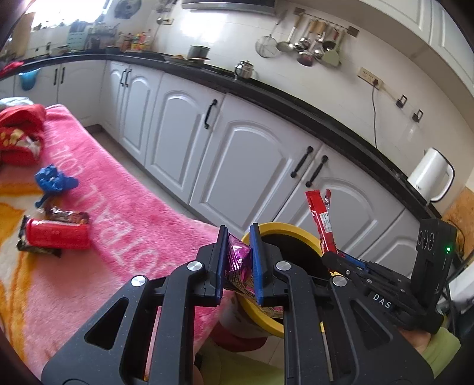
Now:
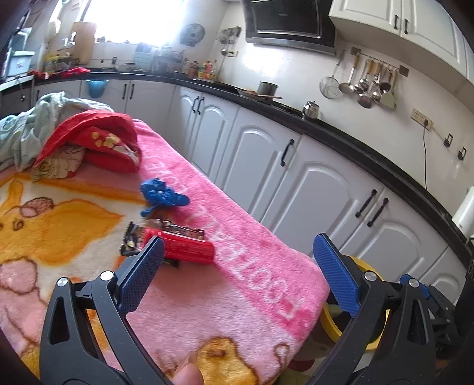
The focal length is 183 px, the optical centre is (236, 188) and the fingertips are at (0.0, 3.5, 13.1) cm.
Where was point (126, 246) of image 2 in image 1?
[21, 241]
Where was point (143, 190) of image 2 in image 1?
[37, 181]
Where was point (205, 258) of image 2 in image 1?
[80, 244]
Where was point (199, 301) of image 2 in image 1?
[80, 291]
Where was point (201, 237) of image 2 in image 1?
[84, 220]
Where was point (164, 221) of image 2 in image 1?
[51, 209]
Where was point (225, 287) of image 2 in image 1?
[104, 274]
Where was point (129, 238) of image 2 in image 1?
[23, 232]
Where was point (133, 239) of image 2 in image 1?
[25, 233]
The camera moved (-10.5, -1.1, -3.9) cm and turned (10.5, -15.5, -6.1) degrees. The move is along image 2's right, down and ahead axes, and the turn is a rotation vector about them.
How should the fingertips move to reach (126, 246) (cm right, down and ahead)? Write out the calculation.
Same point in image 1: (21, 241)
Lens distortion: too large to triangulate
Estimated depth: about 18.5 cm
Right of the camera: about -13.4 cm
Down from the camera: about 7.1 cm
From the fingertips = (right, down, depth) - fingertips = (-13.4, 7.1, 18.5) - (0.0, 3.5, 13.1) = (-13.4, 3.6, 5.4) cm
Between the fingers? no
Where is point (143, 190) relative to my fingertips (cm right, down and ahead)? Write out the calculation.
Same point in image 1: (37, 181)
Lens distortion: too large to triangulate
Estimated depth: about 26.4 cm
Right of the camera: about -14.9 cm
Down from the camera: about 0.4 cm
From the fingertips = (right, down, depth) - fingertips = (-14.9, 0.4, 26.4) - (0.0, 3.5, 13.1) = (-14.9, -3.1, 13.3) cm
Between the fingers? no
